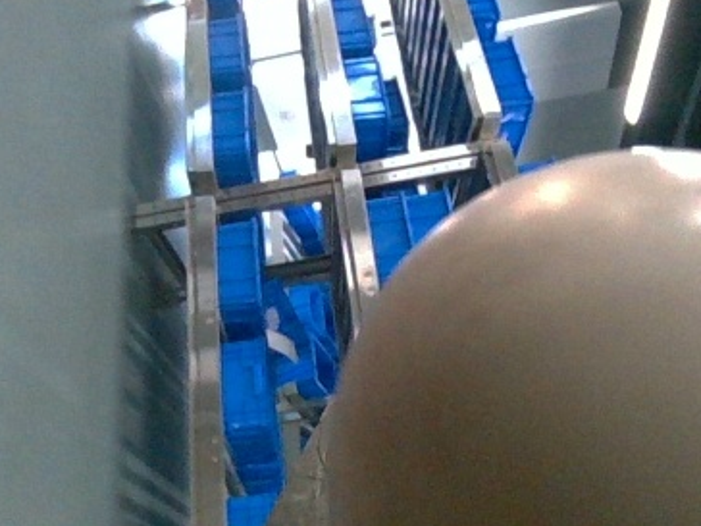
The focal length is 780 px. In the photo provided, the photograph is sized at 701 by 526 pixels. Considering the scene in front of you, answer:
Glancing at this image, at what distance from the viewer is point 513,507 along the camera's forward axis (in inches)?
2.75

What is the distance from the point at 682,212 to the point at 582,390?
0.022 meters

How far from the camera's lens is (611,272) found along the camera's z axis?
0.076 m

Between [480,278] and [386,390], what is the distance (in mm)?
15

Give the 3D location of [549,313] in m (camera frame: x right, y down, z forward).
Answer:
(0.019, 0.005, 0.075)

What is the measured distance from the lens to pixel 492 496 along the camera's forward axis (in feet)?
0.232

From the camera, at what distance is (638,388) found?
6.9cm

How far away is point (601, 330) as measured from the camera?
0.072 m

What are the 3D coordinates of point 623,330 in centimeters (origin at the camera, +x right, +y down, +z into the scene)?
(2.5, 0.6, 7.2)

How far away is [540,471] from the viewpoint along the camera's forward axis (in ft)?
0.228

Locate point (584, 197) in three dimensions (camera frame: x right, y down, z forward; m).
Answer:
(0.025, -0.007, 0.083)

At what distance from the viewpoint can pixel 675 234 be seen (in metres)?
0.077

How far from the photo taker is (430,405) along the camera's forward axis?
0.249ft

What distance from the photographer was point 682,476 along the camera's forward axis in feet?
0.218
